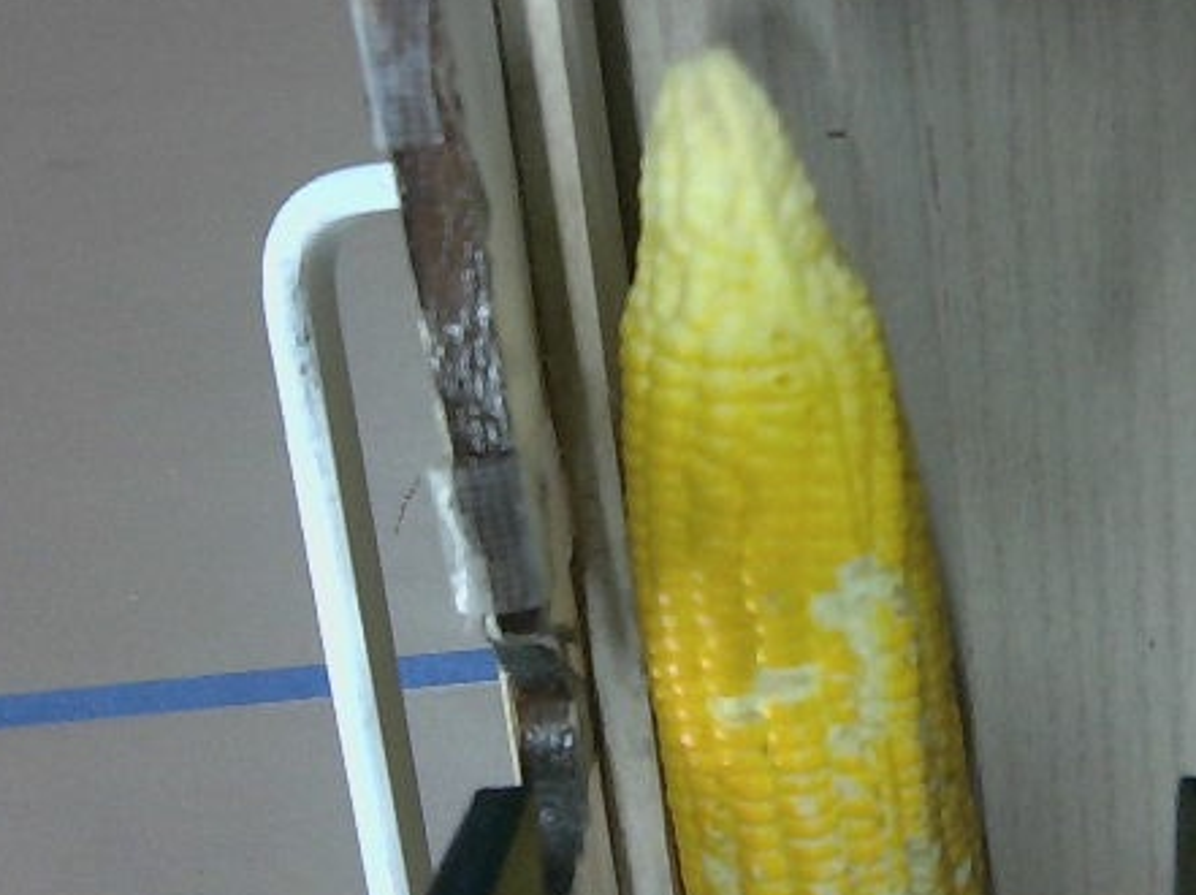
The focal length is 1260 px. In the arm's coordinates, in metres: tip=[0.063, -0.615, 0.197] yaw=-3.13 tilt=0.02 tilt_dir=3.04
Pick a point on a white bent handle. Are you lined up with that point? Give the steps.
White bent handle: pixel (307, 229)
Going straight down, the gripper lands at: (831, 728)
Offset right in the picture ≈ -0.079 m
Offset up in the picture ≈ 0.077 m
Picture right, in the arm's axes = (cos(yaw), sin(yaw)) = (cos(-3.13), sin(-3.13)) = (-1.000, -0.012)
Picture up, in the arm's axes = (-sin(yaw), cos(yaw)) = (0.012, -1.000)
Move = offset right * picture right + offset up * picture up = -0.079 * (-1.000, -0.012) + 0.077 * (0.012, -1.000) = (0.080, -0.076) m
New position = tip + move = (0.063, -0.615) + (0.080, -0.076) = (0.143, -0.691) m
Distance to move = sqrt(0.080^2 + (-0.076)^2) = 0.110 m
Lined up (within 0.02 m)? 0.110 >= 0.02, so no
